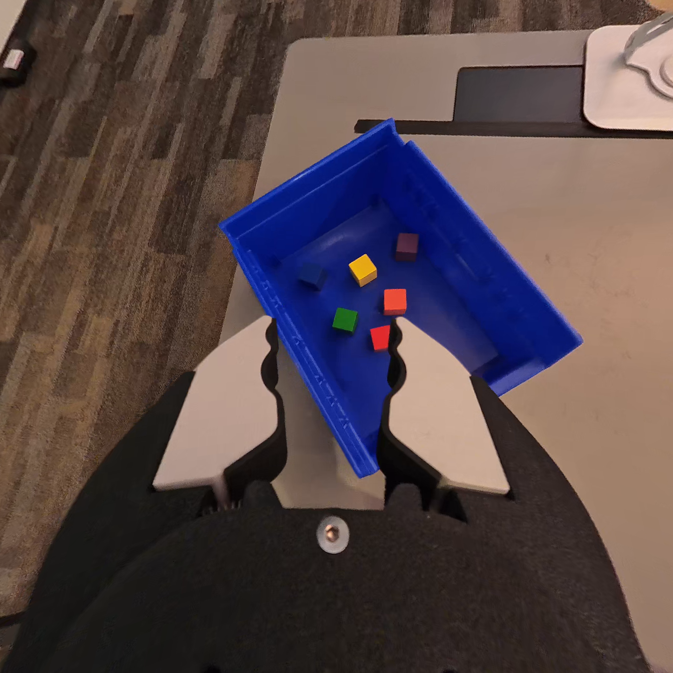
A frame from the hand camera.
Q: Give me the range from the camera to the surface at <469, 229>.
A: 27.2 centimeters
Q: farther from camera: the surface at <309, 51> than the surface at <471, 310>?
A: Yes
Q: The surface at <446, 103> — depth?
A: 40.5 centimeters
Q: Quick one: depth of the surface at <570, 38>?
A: 40.0 centimeters
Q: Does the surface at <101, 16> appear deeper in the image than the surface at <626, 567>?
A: Yes
